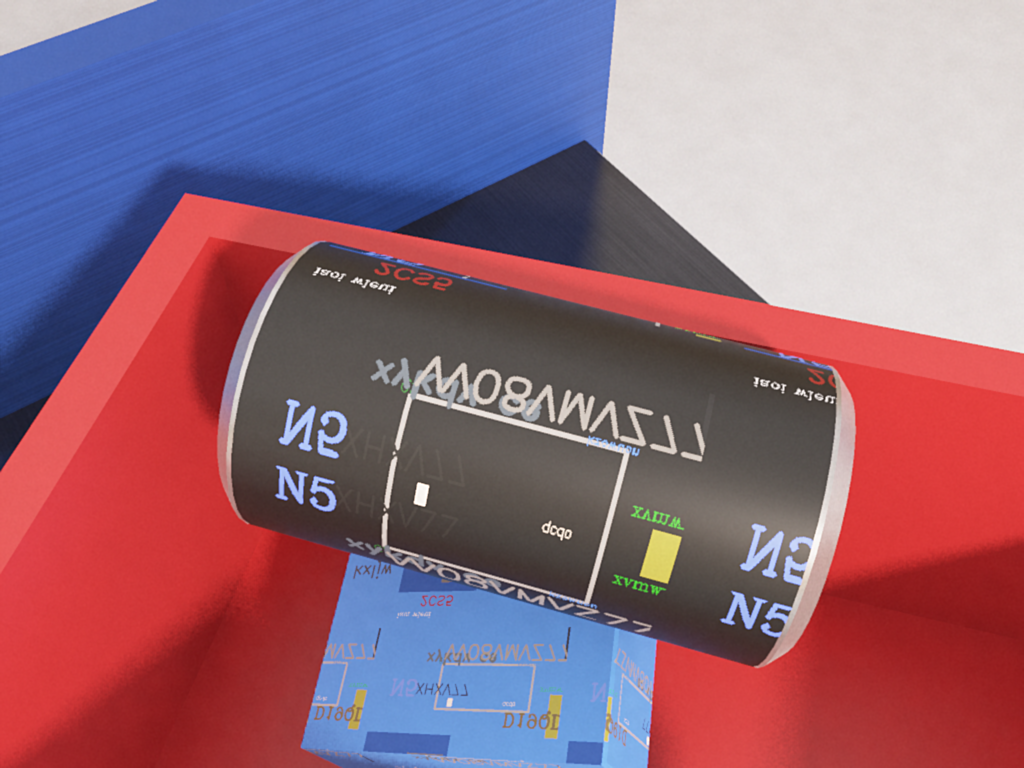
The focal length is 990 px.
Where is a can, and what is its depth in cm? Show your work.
Pixel: (539, 449)
Edges: (227, 375), (840, 528)
Span in pixels = sqrt((840 - 227)^2 + (528 - 375)^2) = 632 px
Real span: about 12.1 cm
Distance = focal length * real span / span in pixels = 990 * 12.1 / 632 = 19.0 cm
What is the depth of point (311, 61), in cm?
34.4
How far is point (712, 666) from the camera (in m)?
0.310
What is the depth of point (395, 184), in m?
0.409
